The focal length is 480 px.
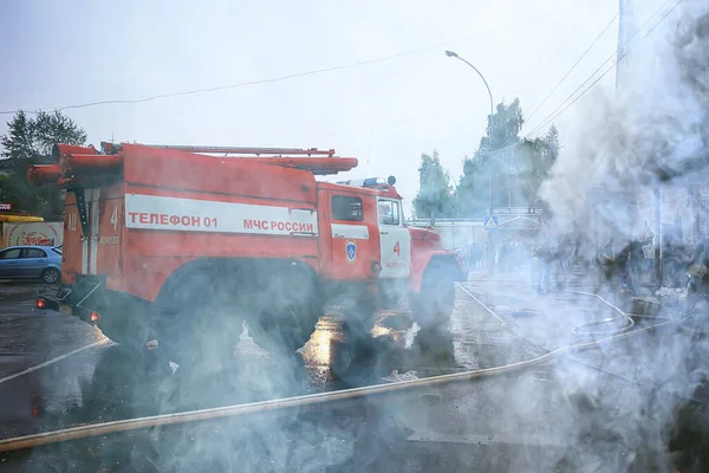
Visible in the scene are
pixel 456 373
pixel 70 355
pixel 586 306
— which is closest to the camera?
pixel 456 373

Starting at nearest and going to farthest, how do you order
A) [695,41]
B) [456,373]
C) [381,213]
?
[695,41] < [456,373] < [381,213]

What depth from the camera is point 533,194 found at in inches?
309

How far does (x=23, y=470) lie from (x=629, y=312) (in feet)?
34.1

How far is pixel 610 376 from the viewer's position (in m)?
5.37

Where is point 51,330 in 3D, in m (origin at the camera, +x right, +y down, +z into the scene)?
(-5.52, 1.71, 8.83)

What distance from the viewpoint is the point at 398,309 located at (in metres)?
12.3

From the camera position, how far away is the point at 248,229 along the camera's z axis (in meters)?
6.30

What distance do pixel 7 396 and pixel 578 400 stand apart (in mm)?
5805

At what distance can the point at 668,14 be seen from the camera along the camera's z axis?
440cm

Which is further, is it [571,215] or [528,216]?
[528,216]

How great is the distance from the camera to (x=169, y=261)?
5594 millimetres

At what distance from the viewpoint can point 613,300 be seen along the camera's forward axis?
40.3 ft

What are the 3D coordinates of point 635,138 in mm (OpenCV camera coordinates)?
(2901, -1008, 5008)

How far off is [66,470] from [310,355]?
155 inches

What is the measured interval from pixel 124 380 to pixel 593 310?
9.49 meters

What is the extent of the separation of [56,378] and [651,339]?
778 cm

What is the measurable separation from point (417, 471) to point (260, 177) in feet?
14.2

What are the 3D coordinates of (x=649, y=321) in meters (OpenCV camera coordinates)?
(5.31, 1.52, 8.72)

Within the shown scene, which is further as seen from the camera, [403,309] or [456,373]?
[403,309]

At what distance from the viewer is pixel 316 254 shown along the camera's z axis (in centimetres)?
705

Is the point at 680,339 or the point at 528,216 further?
the point at 528,216

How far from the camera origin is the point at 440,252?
9.76 meters
